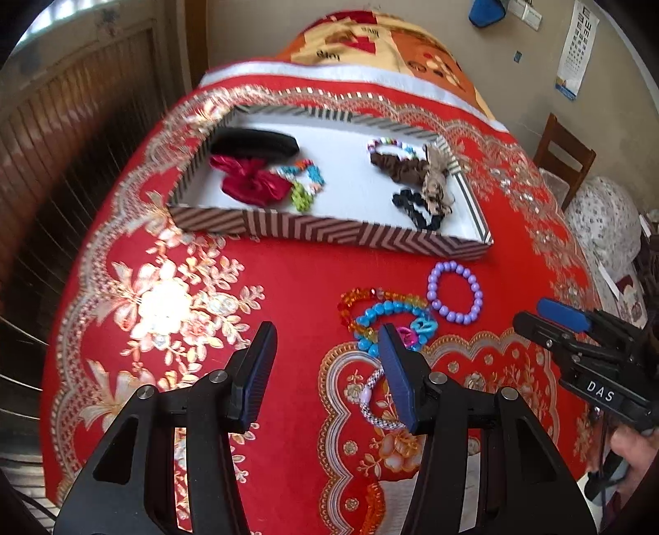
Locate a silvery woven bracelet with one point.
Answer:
(377, 401)

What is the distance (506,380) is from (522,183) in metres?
0.422

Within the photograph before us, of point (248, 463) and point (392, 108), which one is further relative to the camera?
point (392, 108)

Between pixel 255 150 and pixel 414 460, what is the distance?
1.136 ft

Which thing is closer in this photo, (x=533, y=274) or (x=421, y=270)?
(x=421, y=270)

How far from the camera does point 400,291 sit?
8.74 inches

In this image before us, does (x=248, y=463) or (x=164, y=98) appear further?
(x=164, y=98)

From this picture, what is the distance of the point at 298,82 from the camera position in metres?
0.367

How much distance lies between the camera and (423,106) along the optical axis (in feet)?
1.297

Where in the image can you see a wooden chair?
(564, 152)

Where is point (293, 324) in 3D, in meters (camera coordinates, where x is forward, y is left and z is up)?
(0.196, 0.026, -0.043)

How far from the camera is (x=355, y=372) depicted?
18.3 centimetres

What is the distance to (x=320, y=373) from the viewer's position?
17.9 centimetres

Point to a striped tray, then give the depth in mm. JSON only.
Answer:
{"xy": [330, 231], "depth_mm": 221}

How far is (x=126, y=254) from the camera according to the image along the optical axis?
0.203m

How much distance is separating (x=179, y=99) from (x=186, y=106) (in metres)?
0.318

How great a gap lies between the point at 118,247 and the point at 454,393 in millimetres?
306

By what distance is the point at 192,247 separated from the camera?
0.219 meters

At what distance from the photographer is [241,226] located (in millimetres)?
218

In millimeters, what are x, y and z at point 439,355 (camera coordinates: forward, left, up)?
(196, -98, -75)

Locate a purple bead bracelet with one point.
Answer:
[454,293]
